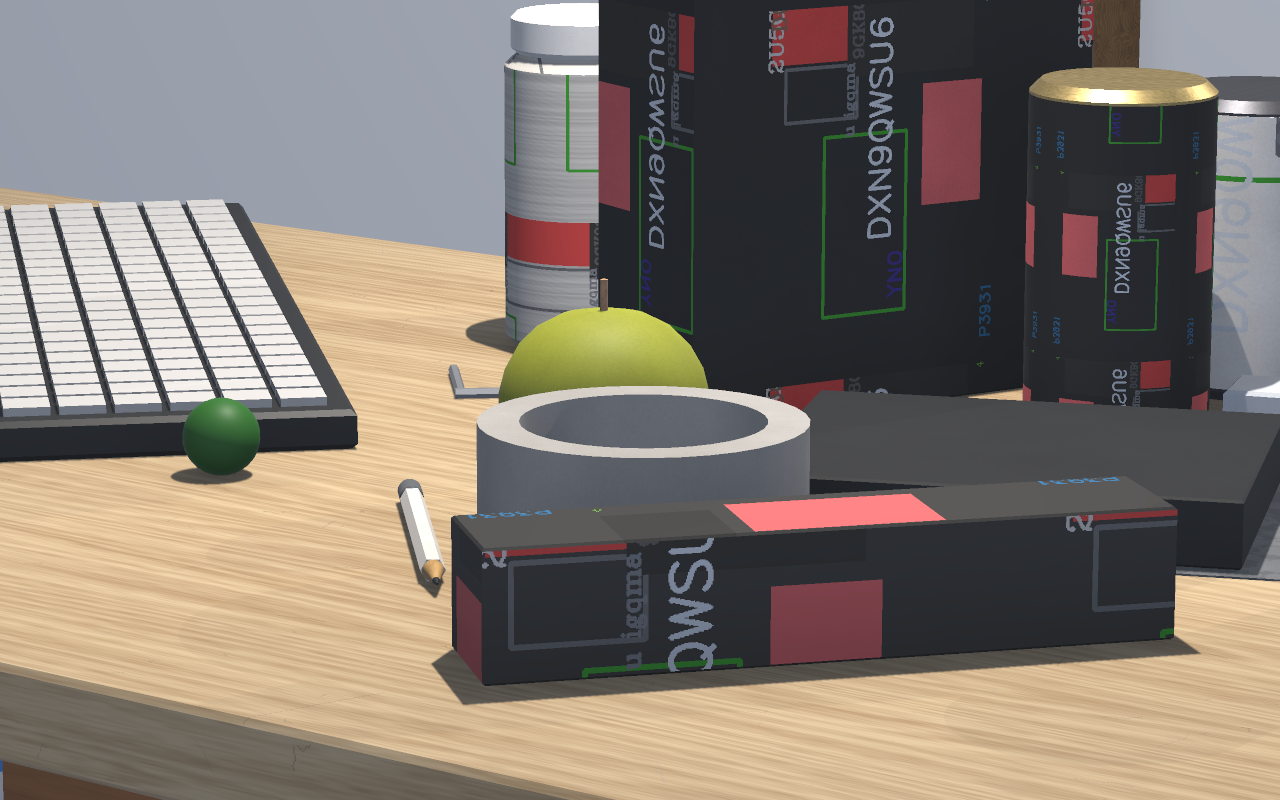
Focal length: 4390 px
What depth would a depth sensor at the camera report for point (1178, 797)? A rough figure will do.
roughly 1.1 m

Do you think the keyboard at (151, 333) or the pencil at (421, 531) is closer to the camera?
the pencil

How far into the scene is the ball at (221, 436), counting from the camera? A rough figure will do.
roughly 1.5 m

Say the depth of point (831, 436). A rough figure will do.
roughly 1.4 m

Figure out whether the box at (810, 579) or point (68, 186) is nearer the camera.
the box at (810, 579)

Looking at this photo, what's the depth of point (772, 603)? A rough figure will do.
roughly 1.2 m

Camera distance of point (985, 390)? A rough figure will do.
roughly 1.6 m

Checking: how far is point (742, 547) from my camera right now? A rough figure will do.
roughly 1.2 m

